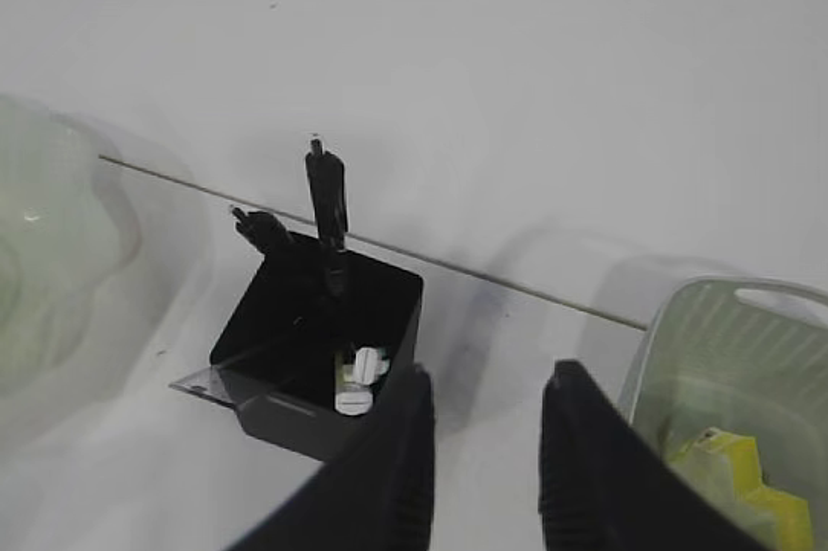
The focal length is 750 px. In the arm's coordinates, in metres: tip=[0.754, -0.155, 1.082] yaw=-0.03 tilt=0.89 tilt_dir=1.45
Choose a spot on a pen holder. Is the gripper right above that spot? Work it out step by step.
Pen holder: pixel (272, 356)
Spot straight below the gripper: (410, 533)
Gap right in the image ~ -0.070 m
Gap up in the image ~ 0.072 m
Image right, in the arm's axes = (cos(yaw), sin(yaw)) = (cos(-0.03), sin(-0.03)) = (1.000, -0.030)
Image up, in the arm's axes = (-sin(yaw), cos(yaw)) = (0.030, 1.000)
Move = gap right * image right + gap up * image up = -0.070 * (1.000, -0.030) + 0.072 * (0.030, 1.000) = (-0.068, 0.074) m
New position = tip + move = (0.754, -0.155) + (-0.068, 0.074) = (0.686, -0.081) m
Length of the move = sqrt((-0.068)**2 + 0.074**2) = 0.100 m
Lined up (within 0.02 m)? 0.100 >= 0.02, so no
